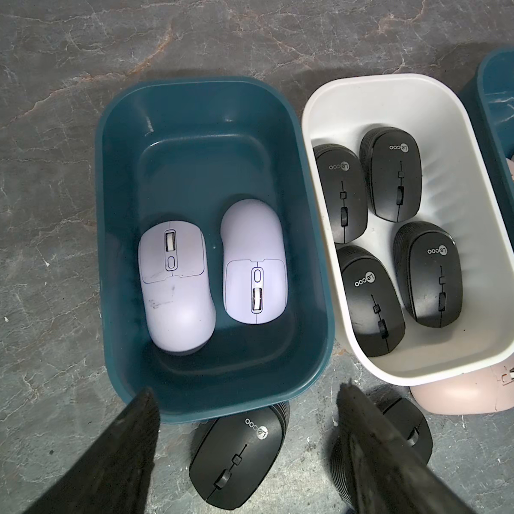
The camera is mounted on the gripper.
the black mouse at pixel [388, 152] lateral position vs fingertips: 0.141 m to the right
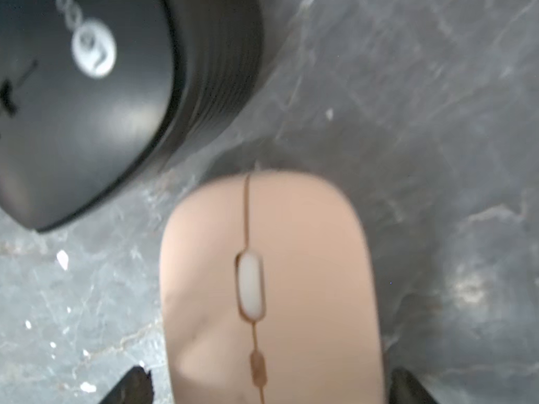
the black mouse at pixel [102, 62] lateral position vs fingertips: 0.035 m to the left
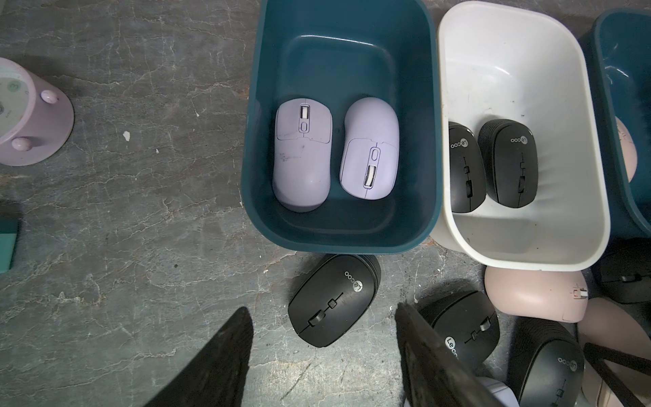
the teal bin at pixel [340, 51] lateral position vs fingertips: 0.018 m to the right
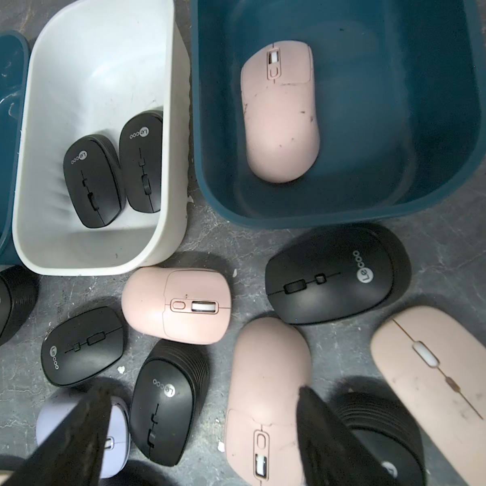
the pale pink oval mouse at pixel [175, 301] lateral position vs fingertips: 0.026 m to the left
